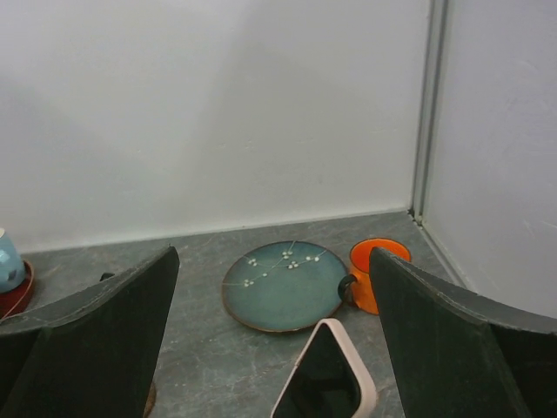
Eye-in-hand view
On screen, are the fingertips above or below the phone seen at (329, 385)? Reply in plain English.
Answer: In the photo, the fingertips are above the phone seen at (329, 385).
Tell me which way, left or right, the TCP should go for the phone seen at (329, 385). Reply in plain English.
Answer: With the gripper as reference, the phone seen at (329, 385) sits to the right.
